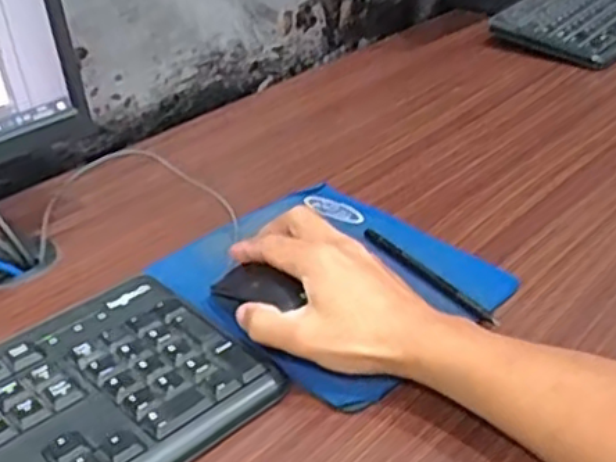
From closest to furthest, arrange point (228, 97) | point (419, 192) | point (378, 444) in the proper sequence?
point (378, 444) < point (419, 192) < point (228, 97)

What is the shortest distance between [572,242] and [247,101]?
427 mm

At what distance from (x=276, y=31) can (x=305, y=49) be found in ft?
0.17

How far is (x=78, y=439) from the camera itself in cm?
42.7

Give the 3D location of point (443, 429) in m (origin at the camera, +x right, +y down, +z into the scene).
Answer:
(0.076, 0.112, 0.433)

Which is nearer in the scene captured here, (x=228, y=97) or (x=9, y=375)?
(x=9, y=375)

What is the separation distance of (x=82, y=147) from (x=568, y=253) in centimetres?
44.3

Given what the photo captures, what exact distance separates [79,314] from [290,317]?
14.6 centimetres

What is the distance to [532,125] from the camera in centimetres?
76.1

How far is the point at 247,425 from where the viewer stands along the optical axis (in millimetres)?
443

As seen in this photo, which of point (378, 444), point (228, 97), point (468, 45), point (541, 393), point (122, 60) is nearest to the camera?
point (541, 393)

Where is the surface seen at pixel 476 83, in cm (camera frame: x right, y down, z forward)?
(18.2, -15.9, 84.0)

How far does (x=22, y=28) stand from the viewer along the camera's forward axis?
561 mm

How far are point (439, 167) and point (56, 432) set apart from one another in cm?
39.6

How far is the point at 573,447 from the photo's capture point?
1.232 ft

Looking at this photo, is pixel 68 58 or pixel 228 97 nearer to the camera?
pixel 68 58

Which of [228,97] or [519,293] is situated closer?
[519,293]

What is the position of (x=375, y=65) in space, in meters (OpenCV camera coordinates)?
(0.078, -0.187, 0.906)

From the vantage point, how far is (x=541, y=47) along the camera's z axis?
2.921ft

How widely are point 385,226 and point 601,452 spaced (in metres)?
0.28

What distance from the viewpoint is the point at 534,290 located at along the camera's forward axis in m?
0.53

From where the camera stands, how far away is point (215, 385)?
0.45 metres

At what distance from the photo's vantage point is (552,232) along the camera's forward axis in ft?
1.93
